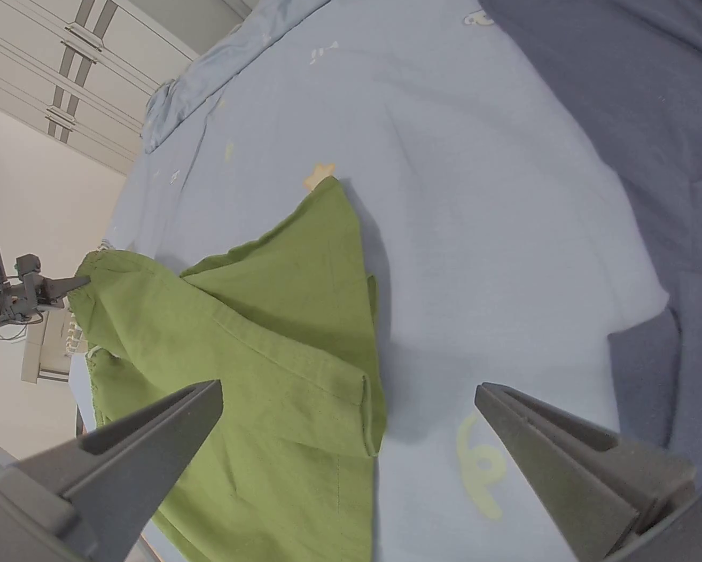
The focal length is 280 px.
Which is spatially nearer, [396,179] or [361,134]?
[396,179]

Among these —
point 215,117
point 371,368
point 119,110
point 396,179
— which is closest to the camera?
point 371,368

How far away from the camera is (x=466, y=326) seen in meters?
0.14

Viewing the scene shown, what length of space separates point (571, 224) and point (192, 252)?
384 millimetres

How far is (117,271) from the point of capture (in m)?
0.33

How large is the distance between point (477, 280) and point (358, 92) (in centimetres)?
21.9

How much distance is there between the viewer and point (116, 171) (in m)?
1.75

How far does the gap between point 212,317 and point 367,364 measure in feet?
0.39

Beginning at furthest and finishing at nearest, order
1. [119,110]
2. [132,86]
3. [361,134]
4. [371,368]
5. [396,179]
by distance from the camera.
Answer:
[119,110]
[132,86]
[361,134]
[396,179]
[371,368]

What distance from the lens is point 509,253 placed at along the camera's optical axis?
133 millimetres

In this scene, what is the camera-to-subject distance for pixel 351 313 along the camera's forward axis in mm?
161

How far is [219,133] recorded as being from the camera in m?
0.42

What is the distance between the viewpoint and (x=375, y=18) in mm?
272

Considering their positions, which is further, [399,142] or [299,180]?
[299,180]

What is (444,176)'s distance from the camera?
0.543ft

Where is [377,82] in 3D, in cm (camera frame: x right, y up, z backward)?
(2.7, 19.1, -22.8)

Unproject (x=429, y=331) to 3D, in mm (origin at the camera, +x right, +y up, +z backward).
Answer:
(42, -27, -146)

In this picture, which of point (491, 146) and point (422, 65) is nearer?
point (491, 146)

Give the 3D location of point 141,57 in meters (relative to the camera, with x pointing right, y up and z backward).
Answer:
(-1.012, 1.044, -0.863)

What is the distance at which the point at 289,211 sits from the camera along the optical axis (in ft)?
0.79

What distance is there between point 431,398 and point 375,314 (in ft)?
0.19

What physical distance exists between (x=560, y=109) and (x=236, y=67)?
0.69 metres

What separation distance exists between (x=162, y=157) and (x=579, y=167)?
2.981ft
